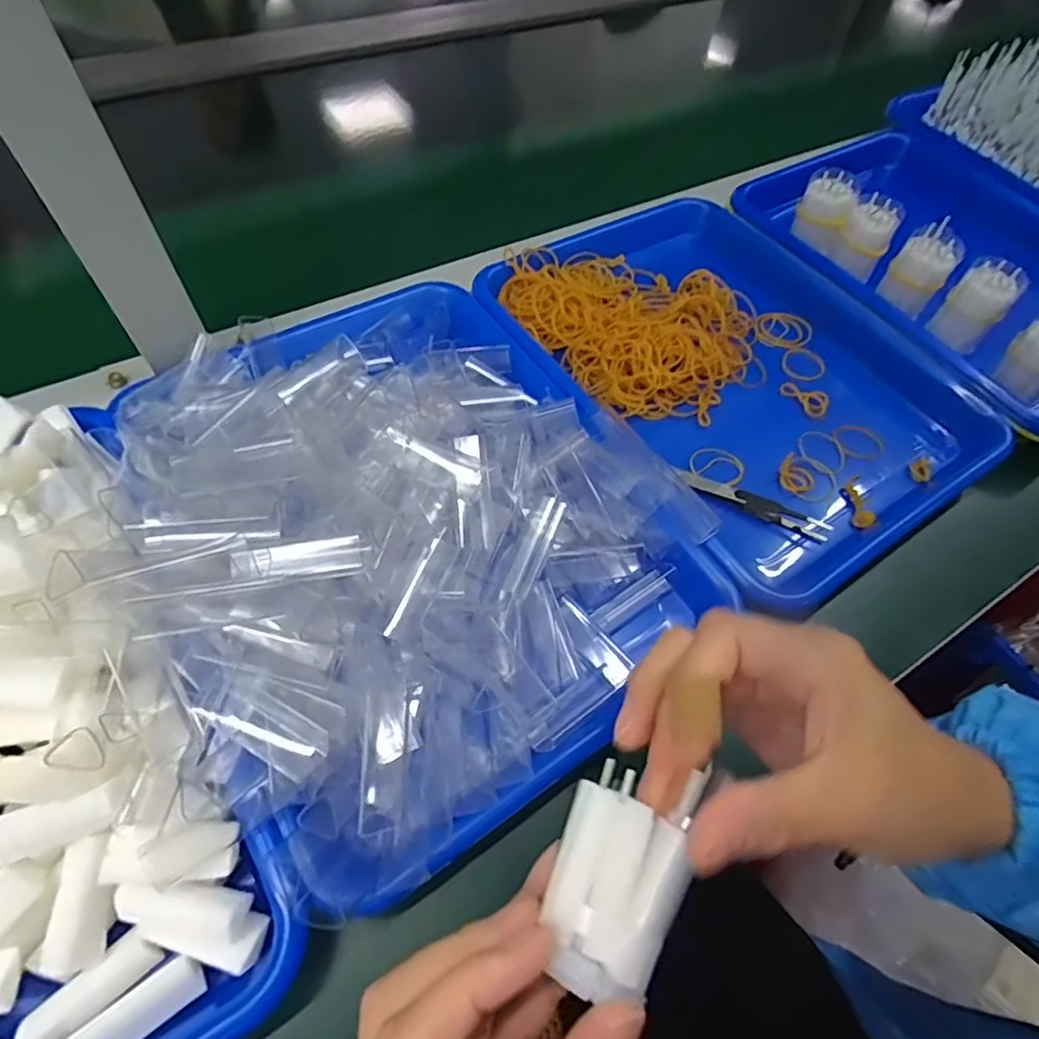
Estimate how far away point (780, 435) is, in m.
0.43
